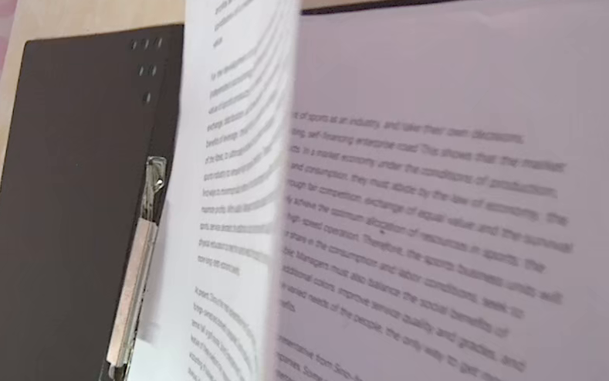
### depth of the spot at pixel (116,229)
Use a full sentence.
The photo places the spot at pixel (116,229) at a depth of 29.7cm.

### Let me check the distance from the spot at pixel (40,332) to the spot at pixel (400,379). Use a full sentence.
The real-world distance between the spot at pixel (40,332) and the spot at pixel (400,379) is approximately 28.4cm.

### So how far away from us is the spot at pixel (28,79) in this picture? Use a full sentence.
The estimated depth of the spot at pixel (28,79) from the camera is 43.3cm.

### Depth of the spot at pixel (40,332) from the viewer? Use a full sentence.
The distance between the lens and the spot at pixel (40,332) is 34.3cm.

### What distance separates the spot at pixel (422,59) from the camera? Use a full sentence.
From the lens, the spot at pixel (422,59) is about 18.8cm away.

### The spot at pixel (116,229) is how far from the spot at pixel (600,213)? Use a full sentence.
A straight line from the spot at pixel (600,213) to the spot at pixel (116,229) would be 24.3cm long.

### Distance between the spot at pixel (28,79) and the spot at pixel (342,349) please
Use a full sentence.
The straight-line distance between the spot at pixel (28,79) and the spot at pixel (342,349) is 38.2cm.

